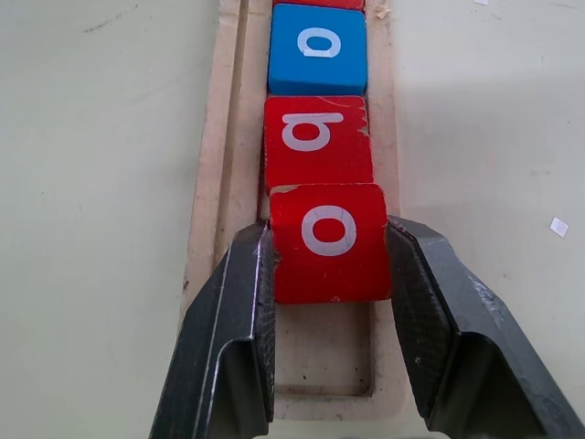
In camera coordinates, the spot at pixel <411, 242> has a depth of 3.1 in.
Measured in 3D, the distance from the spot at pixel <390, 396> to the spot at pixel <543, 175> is 3.5 in.
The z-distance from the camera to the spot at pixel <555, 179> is 4.7 in.
